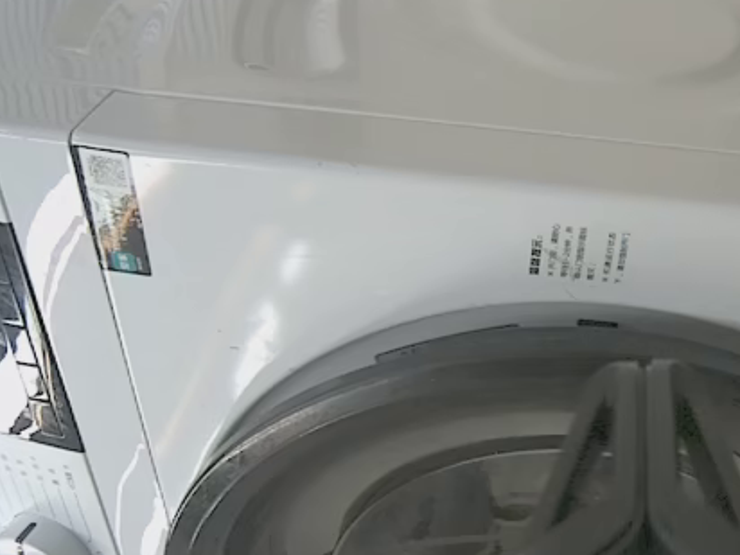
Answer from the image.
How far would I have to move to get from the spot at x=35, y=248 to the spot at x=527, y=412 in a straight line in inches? About 10.2 inches apart.
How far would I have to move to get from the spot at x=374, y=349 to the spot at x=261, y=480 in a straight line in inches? About 3.8 inches apart.
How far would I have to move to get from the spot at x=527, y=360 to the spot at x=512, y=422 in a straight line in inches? About 1.8 inches apart.
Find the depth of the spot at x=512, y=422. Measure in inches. It's 17.8 inches away.
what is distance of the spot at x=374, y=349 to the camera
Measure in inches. Somewhere near 18.3 inches.
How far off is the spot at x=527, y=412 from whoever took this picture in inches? 17.4 inches.
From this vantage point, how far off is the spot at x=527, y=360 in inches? Roughly 16.6 inches from the viewpoint.
